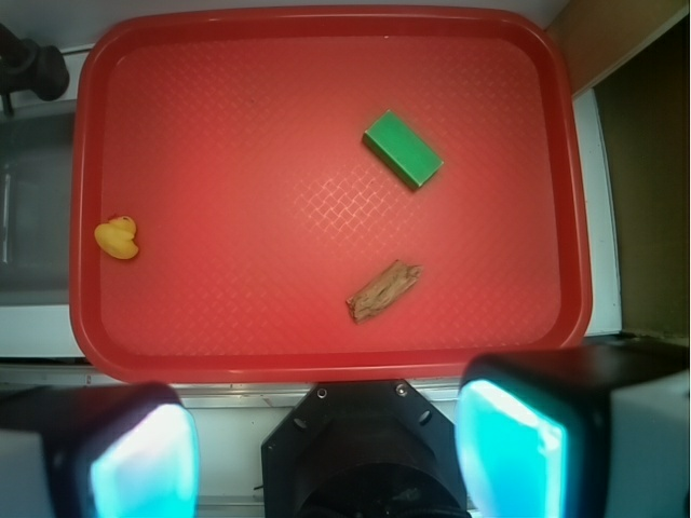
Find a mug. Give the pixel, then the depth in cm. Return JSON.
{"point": null, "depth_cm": null}
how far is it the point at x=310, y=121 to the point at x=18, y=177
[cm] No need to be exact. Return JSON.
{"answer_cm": 26}
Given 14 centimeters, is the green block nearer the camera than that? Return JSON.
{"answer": false}
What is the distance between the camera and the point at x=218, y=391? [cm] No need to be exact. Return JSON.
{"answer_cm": 27}
